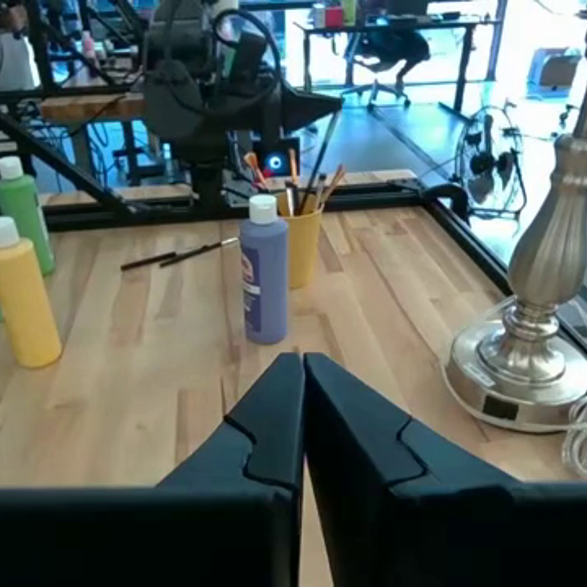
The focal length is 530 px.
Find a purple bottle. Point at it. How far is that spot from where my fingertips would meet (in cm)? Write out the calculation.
Where the fingertips would meet: at (312, 383), depth ≈ 10.9 cm
Purple bottle: at (266, 229), depth ≈ 52.9 cm
Forward = object depth - fingertip depth = 52.9 - 10.9 = 42.0 cm
Right of the fingertips ≈ -0.5 cm
Down from the fingertips ≈ -8.1 cm
Distance = sqrt(forward^2 + right^2 + down^2) = sqrt(42.0^2 + (-0.5)^2 + (-8.1)^2) = 42.8 cm
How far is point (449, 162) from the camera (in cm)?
332.6
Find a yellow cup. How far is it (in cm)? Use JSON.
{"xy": [305, 225], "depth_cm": 64.1}
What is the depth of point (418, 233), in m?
0.814
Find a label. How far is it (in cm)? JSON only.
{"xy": [251, 260], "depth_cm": 54.3}
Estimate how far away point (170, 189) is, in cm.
100.6
